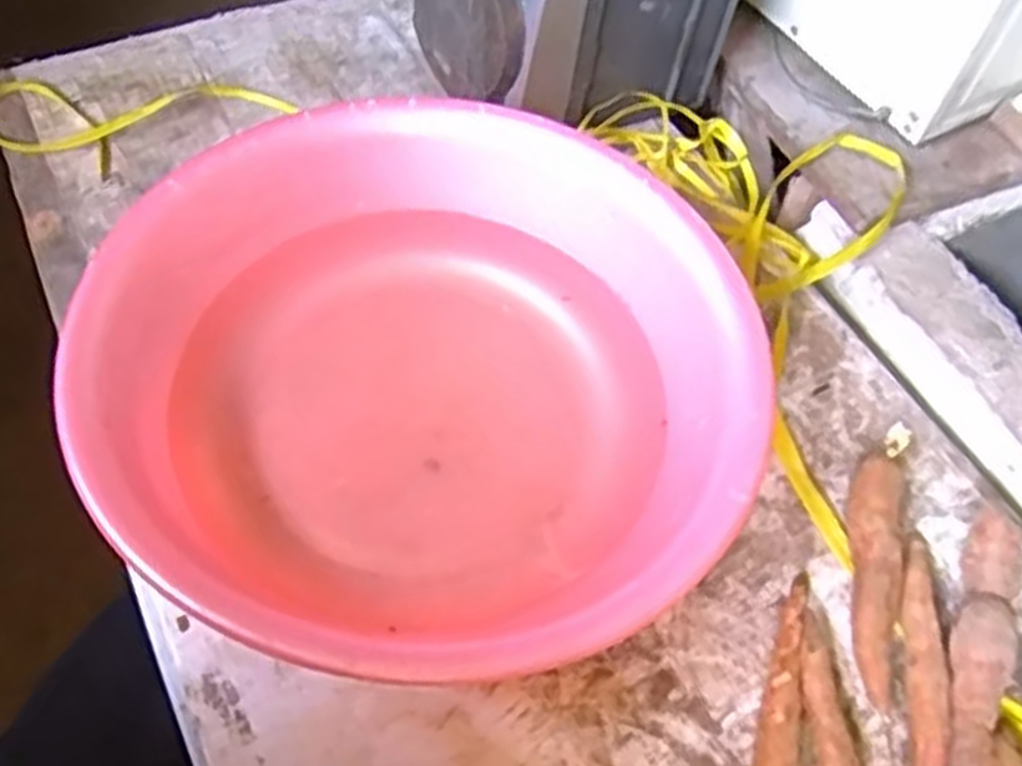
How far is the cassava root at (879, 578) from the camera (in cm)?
61.1
